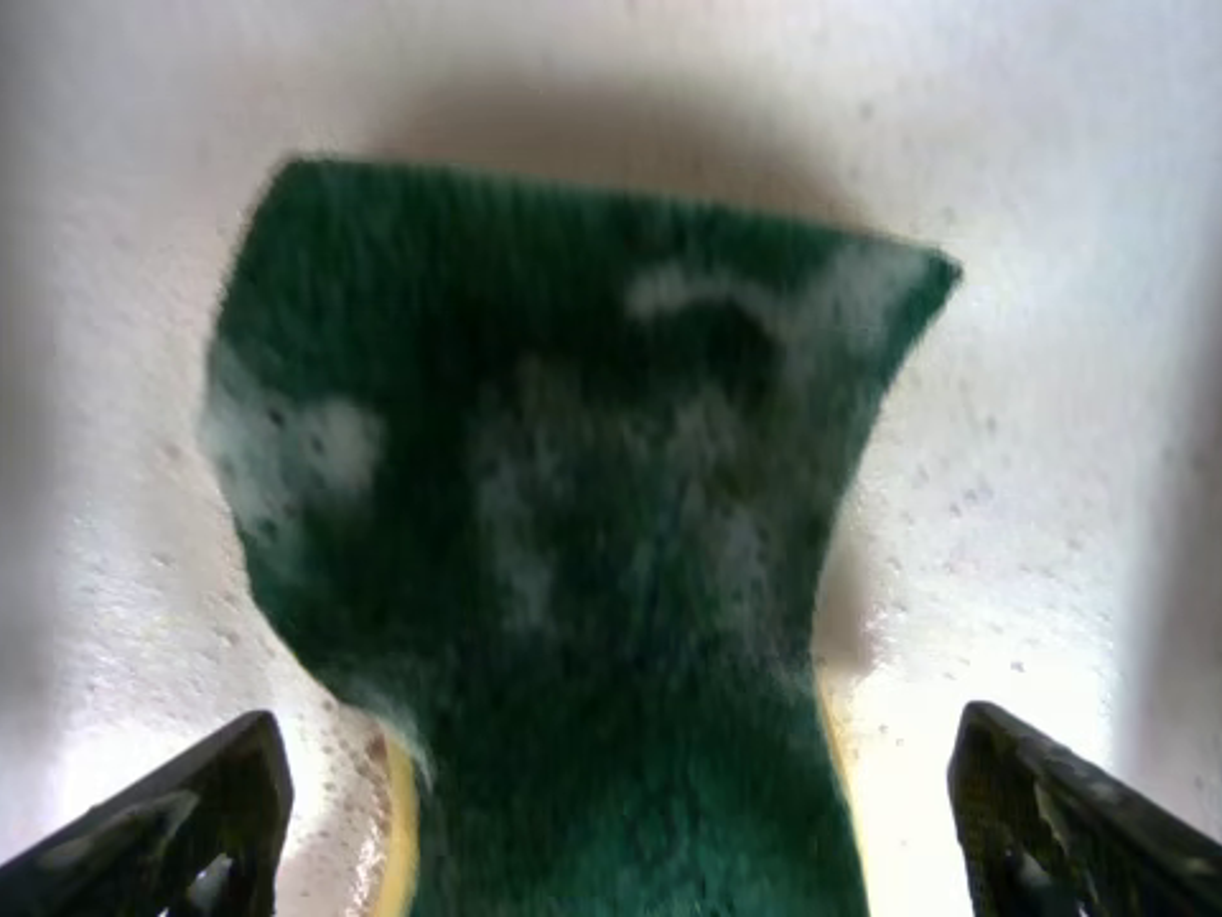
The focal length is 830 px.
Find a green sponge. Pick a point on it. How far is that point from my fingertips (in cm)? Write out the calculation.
Where the fingertips would meet: at (616, 753), depth ≈ 9.5 cm
Green sponge: at (548, 383), depth ≈ 9.1 cm
Forward = object depth − fingertip depth = 9.1 − 9.5 = -0.4 cm
Right of the fingertips ≈ -0.7 cm
Down from the fingertips ≈ -4.2 cm
Distance = √(forward² + right² + down²) = √((-0.4)² + (-0.7)² + (-4.2)²) = 4.3 cm
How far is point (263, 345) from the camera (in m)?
0.09
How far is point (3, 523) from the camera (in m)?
0.10
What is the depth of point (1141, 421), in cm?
10.5
